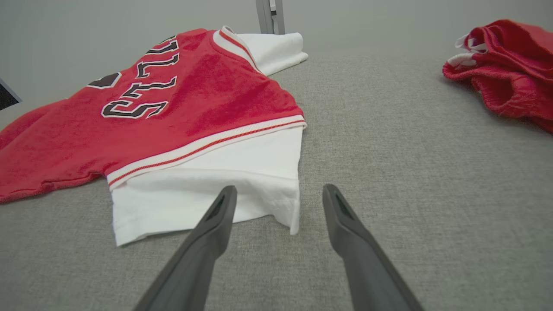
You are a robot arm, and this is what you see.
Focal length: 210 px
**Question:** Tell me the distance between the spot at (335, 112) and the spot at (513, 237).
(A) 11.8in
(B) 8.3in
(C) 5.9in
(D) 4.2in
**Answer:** C

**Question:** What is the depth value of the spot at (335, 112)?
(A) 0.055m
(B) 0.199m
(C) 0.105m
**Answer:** B

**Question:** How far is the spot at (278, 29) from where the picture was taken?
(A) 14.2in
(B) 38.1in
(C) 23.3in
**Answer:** C

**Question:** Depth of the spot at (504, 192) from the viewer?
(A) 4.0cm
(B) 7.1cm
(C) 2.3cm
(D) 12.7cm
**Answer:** D

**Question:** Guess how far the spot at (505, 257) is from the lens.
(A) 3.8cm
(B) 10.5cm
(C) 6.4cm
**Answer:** B

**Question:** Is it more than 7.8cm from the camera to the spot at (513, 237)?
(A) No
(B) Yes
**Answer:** B

